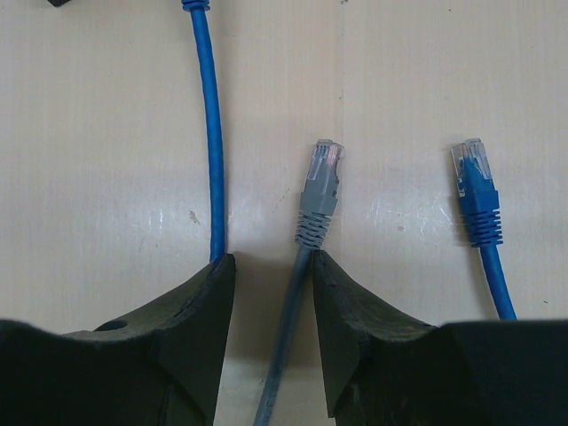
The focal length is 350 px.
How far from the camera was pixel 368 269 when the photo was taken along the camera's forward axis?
149mm

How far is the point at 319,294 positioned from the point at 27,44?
16.6cm

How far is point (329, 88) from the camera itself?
0.152 metres

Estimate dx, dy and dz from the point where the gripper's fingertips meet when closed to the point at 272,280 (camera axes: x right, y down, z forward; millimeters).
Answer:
(-1, 9, 1)

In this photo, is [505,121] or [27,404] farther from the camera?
[505,121]

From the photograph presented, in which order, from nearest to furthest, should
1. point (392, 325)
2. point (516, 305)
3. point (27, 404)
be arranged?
point (27, 404), point (392, 325), point (516, 305)

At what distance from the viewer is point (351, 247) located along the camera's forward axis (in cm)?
15.0

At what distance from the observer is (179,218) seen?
151mm

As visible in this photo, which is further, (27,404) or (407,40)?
(407,40)

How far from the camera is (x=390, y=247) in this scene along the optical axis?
149 mm

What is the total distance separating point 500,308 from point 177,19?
18.4cm

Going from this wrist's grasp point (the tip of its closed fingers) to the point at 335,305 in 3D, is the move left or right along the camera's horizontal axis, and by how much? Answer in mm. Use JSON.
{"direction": "right", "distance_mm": 18}

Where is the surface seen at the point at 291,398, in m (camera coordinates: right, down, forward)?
(0.003, 0.078, 0.149)

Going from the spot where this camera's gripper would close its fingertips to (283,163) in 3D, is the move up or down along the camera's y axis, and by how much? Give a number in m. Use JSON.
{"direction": "up", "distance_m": 0.041}

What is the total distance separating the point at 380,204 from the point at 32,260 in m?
0.153

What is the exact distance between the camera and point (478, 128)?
0.150 m

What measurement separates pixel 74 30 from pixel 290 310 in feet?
0.509

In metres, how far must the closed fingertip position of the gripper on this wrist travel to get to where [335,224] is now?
0.030

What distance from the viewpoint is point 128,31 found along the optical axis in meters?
0.154

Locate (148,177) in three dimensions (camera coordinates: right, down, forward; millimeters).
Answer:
(-59, -17, 152)

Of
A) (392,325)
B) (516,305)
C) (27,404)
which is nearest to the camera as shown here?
(27,404)

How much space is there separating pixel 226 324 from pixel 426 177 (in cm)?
10.2

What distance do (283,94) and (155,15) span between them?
67mm

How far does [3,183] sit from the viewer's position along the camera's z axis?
6.02 inches

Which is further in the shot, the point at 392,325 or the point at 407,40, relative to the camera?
the point at 407,40

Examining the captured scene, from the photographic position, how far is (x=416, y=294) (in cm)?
14.9

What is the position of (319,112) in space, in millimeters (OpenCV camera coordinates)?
(15, -45, 151)
